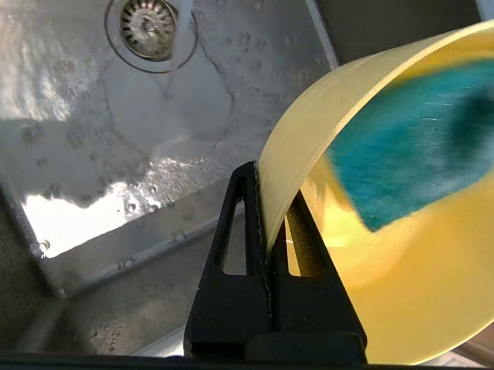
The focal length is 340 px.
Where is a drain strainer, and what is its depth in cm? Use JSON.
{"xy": [148, 41], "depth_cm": 41.7}
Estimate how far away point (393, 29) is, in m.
0.380
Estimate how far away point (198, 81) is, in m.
0.435
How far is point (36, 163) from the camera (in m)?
0.377
